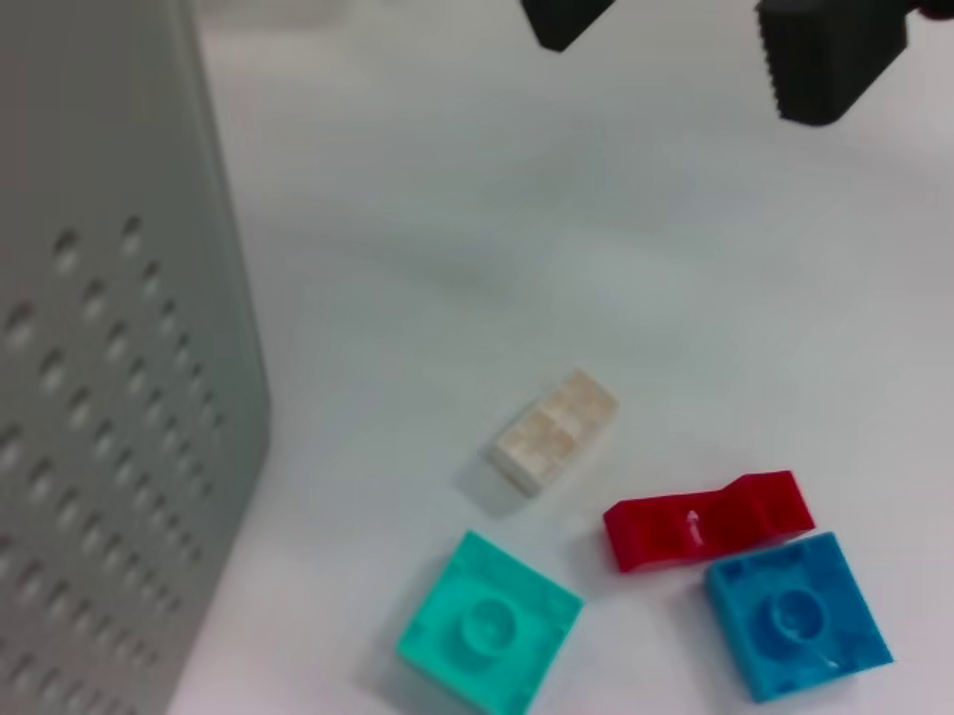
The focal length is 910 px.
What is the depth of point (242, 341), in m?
0.174
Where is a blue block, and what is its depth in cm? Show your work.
Location: (790, 607)
Edge pixels: (727, 643), (859, 589)
Apparent size = √((859 - 727)² + (643 - 589)²) = 143 px
Real size ≈ 3.4 cm
Distance from the camera = focal length · real size / apparent size = 910 · 3.4 / 143 = 21.6 cm
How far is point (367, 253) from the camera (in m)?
0.260
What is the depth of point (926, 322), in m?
0.262
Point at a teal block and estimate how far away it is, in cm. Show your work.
Location: (492, 624)
Edge pixels: (431, 593), (549, 666)
Apparent size = √((549 - 431)² + (666 - 593)²) = 139 px
Real size ≈ 3.1 cm
Distance from the camera = focal length · real size / apparent size = 910 · 3.1 / 139 = 20.3 cm
